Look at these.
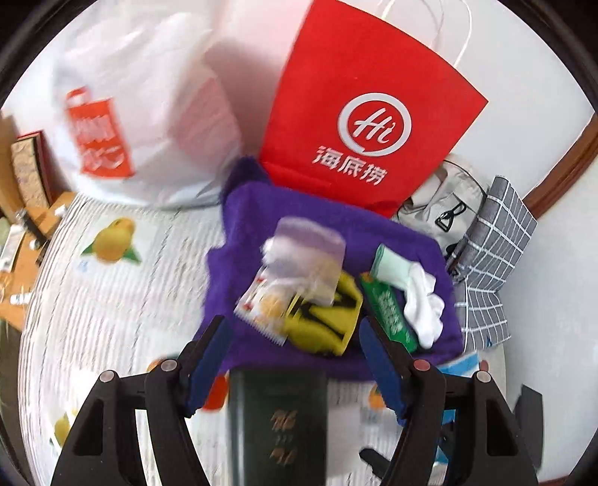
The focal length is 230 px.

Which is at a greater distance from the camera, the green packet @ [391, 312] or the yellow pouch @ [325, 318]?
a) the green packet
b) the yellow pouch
a)

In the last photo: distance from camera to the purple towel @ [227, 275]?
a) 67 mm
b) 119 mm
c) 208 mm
c)

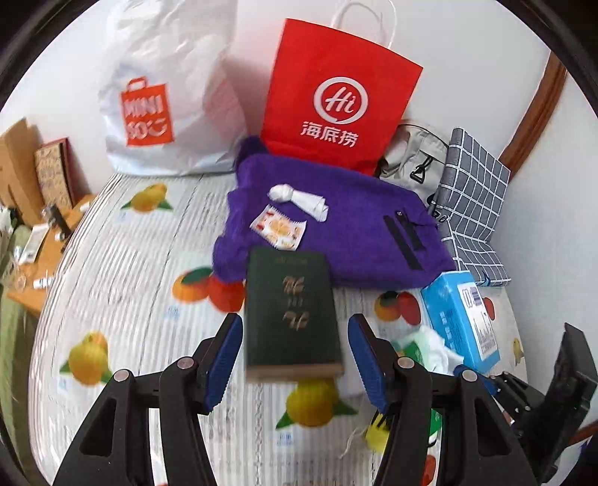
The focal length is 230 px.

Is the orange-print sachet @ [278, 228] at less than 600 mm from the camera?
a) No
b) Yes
b)

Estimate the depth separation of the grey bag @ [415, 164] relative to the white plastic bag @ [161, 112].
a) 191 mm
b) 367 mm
a)

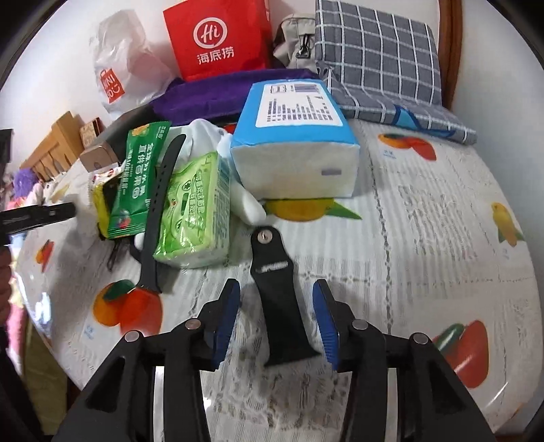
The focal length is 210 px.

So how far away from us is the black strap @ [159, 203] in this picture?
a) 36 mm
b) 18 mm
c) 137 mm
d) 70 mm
c)

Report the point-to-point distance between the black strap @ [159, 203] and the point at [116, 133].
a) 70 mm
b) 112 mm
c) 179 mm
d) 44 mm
c)

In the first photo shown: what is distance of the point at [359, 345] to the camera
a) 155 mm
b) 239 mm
b)

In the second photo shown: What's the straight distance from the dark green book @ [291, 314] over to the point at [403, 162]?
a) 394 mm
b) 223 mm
a)

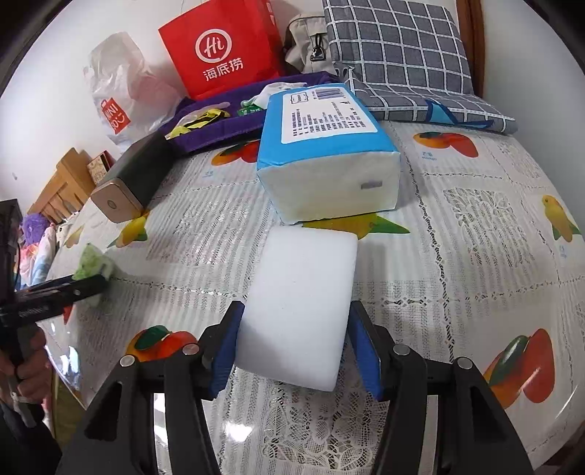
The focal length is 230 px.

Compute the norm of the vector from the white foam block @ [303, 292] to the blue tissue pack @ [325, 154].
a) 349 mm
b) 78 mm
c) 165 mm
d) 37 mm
b)

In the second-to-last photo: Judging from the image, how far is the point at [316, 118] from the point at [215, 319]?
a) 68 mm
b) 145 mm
b)

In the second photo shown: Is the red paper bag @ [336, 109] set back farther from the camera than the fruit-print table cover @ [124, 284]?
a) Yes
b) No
a)

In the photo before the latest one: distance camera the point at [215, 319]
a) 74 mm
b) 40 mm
a)

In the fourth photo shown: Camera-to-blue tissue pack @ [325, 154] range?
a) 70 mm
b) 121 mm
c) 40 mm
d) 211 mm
b)

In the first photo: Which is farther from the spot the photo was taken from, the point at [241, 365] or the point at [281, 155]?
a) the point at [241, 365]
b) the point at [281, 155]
b)

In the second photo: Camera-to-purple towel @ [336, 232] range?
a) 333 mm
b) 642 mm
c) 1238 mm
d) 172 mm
a)

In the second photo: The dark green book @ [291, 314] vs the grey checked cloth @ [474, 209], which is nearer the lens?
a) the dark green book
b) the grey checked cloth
a)

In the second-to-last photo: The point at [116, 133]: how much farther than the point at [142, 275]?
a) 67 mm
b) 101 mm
a)

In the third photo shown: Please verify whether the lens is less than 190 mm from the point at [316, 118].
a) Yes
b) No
a)

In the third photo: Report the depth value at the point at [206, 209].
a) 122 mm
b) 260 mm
a)

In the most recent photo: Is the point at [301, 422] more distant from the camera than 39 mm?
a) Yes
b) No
a)

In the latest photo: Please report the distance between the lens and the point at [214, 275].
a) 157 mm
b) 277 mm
a)

